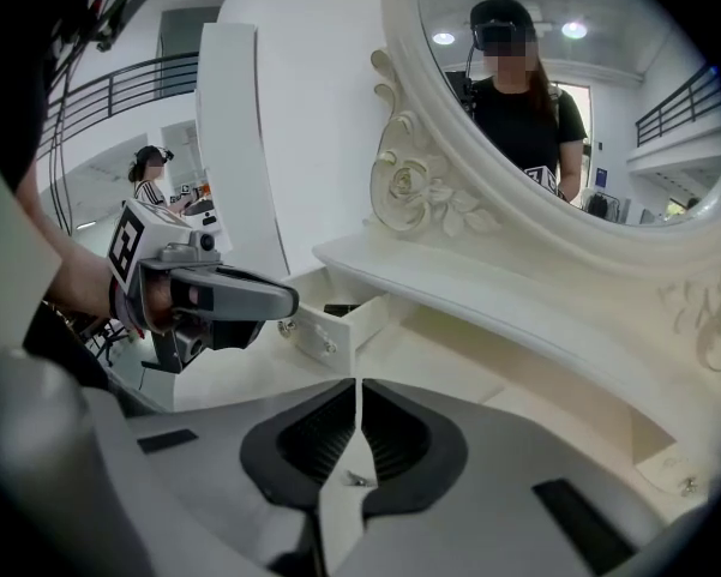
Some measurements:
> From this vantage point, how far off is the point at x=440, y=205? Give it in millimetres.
It's 234 mm away.
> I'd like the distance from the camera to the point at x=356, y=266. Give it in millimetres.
Somewhere near 233 mm.
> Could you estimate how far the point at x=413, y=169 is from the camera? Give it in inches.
8.9 in or so.
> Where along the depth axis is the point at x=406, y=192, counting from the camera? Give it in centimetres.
24.6 cm.
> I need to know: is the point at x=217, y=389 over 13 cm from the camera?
Yes.
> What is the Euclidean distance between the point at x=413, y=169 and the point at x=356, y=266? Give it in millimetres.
About 163 mm.
